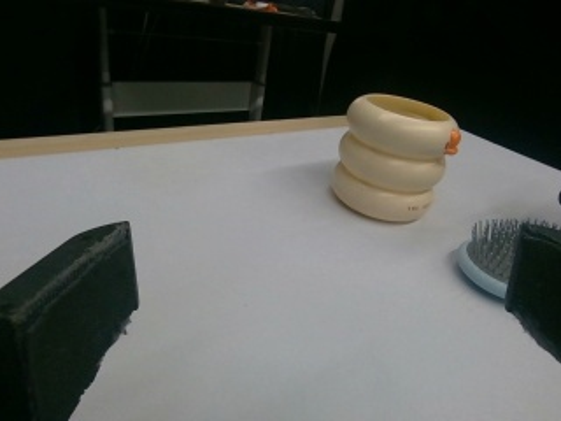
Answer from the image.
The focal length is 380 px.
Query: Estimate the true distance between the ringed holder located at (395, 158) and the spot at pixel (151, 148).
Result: 25.7 centimeters
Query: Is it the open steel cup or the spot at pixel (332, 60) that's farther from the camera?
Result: no open steel cup in this image
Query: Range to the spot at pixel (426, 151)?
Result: 31.9 centimeters
